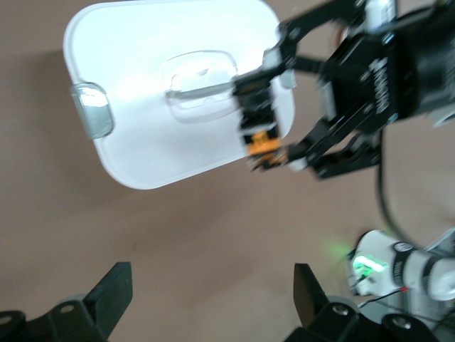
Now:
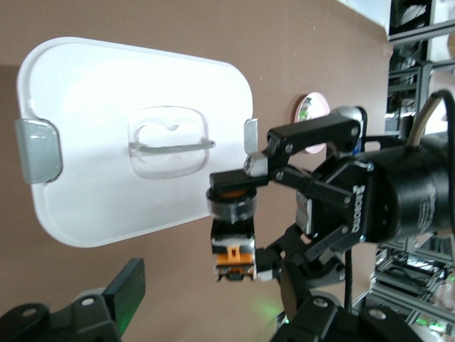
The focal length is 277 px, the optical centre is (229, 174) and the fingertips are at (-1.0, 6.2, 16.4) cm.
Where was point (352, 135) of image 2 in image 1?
[357, 6]
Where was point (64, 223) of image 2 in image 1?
[126, 169]
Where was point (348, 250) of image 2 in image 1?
[378, 134]
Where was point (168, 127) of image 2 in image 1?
[198, 72]
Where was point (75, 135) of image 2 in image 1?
[118, 91]
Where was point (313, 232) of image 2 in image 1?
[336, 117]
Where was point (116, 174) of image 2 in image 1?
[160, 122]
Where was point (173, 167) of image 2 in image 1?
[210, 110]
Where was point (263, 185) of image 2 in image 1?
[278, 75]
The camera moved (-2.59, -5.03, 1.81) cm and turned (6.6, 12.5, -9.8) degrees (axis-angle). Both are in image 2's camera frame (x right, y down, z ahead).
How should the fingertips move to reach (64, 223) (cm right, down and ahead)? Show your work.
Match in image 1: (126, 169)
Lens distortion: small
With the camera's turn undone = (126, 169) rotated by (-6.6, -12.5, 9.8) degrees = (50, 177)
Parallax in y = 177 - 223 = -46 px
Pixels from centre = 177 - 174 = 3 px
Depth = (focal length * move down - pixels from centre * move ahead) / parallax = (277 * (-5.03) - 3 * 1.81) / (-46) = (-1393.31 - 5.43) / (-46) = -1398.74 / (-46) = 30.4 cm
Right of the camera ≈ -18.4 cm
Down from the camera ≈ 5.5 cm
From the fingertips = (right, down, depth) - fingertips = (-18.4, 5.5, 30.4) - (-1.0, 6.2, 16.4) = (-17.4, -0.7, 14.0) cm
Between the fingers? no
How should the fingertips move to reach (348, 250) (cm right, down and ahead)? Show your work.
Match in image 1: (378, 134)
Lens distortion: small
With the camera's turn undone = (378, 134) rotated by (-6.6, -12.5, 9.8) degrees = (308, 187)
Parallax in y = 187 - 250 = -63 px
Pixels from centre = 187 - 174 = 13 px
Depth = (focal length * move down - pixels from centre * move ahead) / parallax = (277 * (-5.03) - 13 * 1.81) / (-63) = (-1393.31 - 23.53) / (-63) = -1416.84 / (-63) = 22.5 cm
Right of the camera = (x - centre x) * depth / focal length = (348 - 229) * 22.5 / 277 = 9.7 cm
Down from the camera = (y - centre y) * depth / focal length = (250 - 174) * 22.5 / 277 = 6.2 cm
From the fingertips = (right, down, depth) - fingertips = (9.7, 6.2, 22.5) - (-1.0, 6.2, 16.4) = (10.7, 0.0, 6.1) cm
Between the fingers? no
